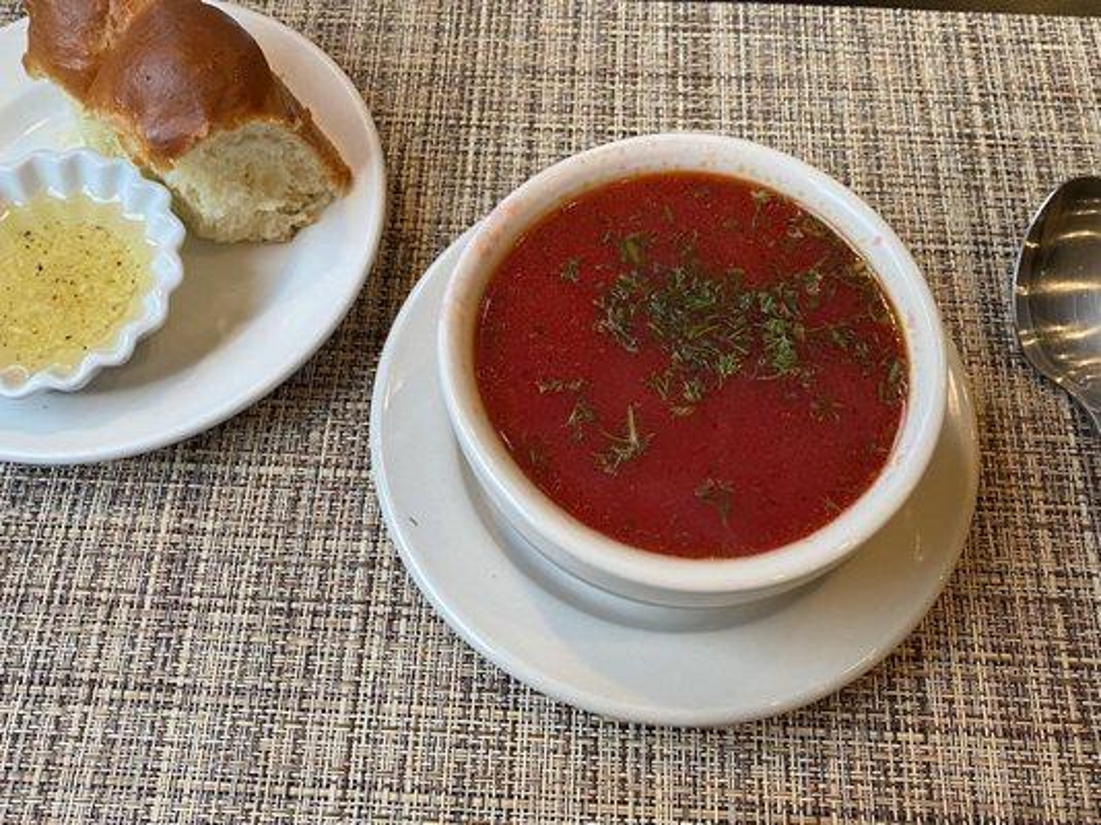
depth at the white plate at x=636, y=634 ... 43.6cm
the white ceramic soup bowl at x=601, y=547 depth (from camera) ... 40.5cm
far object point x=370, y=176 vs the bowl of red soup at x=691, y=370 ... point x=370, y=176
